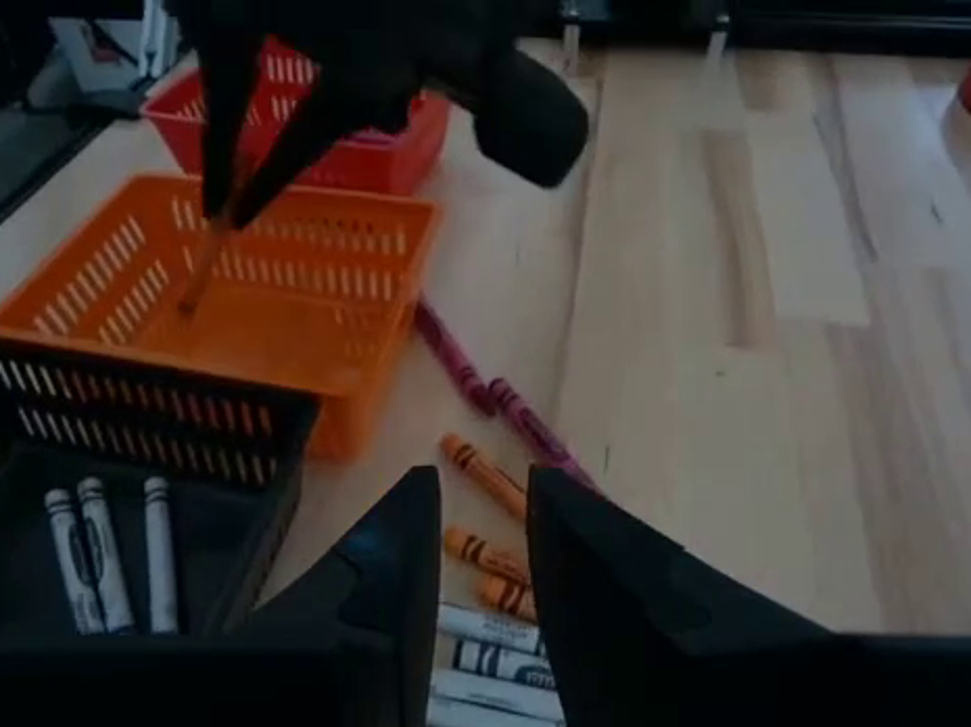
Is the grey-white crayon at (x=103, y=544) positioned less than 10 centimeters from the arm's fingertips?
no
Would the gripper have to move left or right to meet the orange tray at (x=297, y=324)?
left
How much lateral travel brings the tool tip in line with the orange crayon at (x=502, y=594)?
right: 1.7 centimeters
Wrist camera view: which way, up or down, to aim the gripper at the orange crayon at (x=502, y=594)?
down
Checking: how far is the orange crayon at (x=502, y=594) from my camera right now?
approx. 22.4 centimeters
